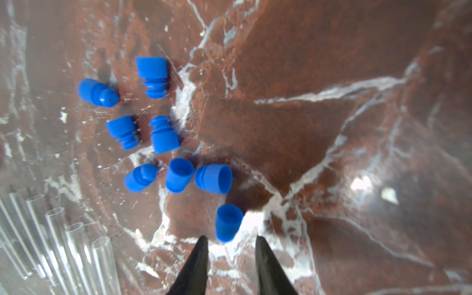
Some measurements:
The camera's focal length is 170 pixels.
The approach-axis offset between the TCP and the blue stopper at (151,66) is 0.036 metres.
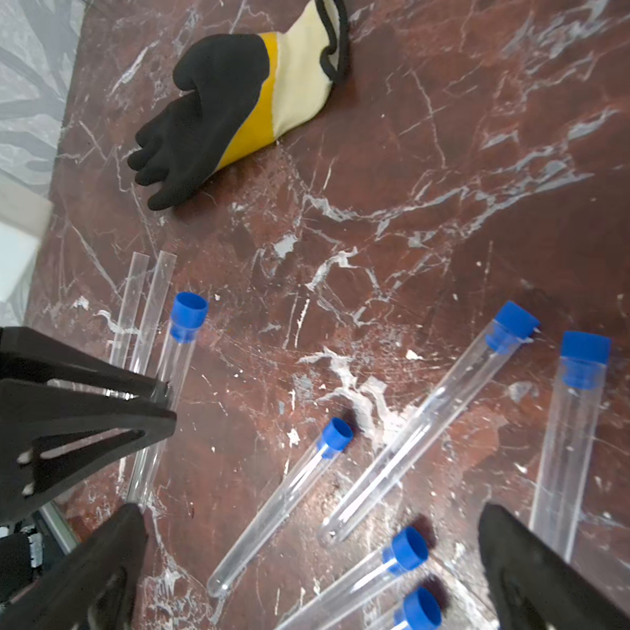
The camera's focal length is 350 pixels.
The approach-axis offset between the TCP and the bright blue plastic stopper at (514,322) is 0.075 metres.
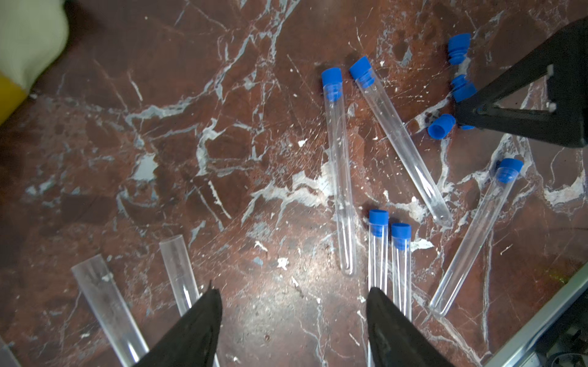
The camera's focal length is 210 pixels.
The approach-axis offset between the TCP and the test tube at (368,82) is 0.121 metres.
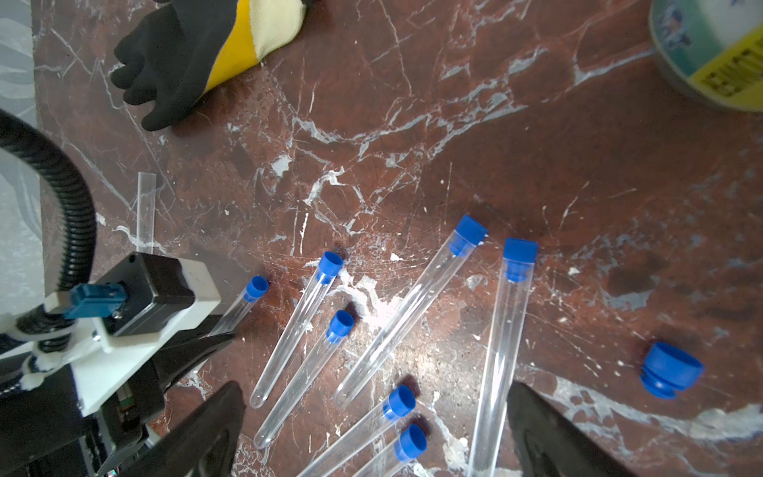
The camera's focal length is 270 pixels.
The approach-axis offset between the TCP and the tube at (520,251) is 0.059 metres.
